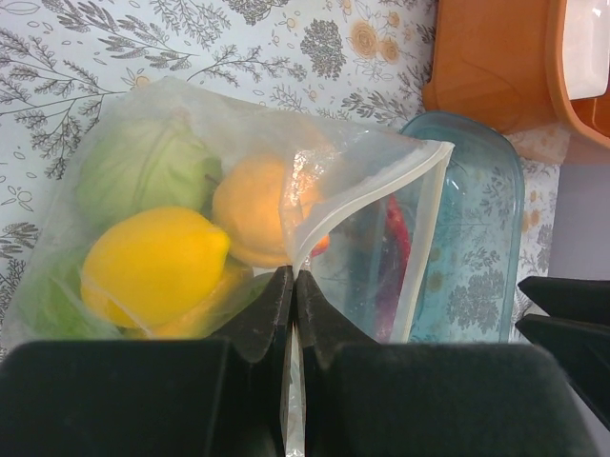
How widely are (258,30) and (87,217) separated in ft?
0.763

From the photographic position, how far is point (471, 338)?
580mm

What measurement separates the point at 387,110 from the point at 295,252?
0.364 metres

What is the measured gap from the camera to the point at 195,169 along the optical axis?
28.1 centimetres

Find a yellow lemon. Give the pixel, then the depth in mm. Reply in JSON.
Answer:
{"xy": [153, 266], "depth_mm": 209}

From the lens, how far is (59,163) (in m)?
0.279

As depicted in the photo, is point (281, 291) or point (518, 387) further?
point (281, 291)

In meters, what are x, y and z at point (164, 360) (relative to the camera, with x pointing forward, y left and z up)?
(0.032, 0.012, -0.011)

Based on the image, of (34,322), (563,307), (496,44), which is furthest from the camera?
(496,44)

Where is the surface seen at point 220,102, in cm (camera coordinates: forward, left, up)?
(33.6, 6.9, 11.7)

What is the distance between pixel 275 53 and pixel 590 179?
0.664 m

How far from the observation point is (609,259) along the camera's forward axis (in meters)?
0.664

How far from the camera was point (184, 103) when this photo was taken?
316 mm

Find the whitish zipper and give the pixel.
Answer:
[426,228]

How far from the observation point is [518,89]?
37.3cm

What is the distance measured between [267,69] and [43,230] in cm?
24.2

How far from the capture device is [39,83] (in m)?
0.269

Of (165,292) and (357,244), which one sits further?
(357,244)

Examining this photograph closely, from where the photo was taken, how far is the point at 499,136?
438mm
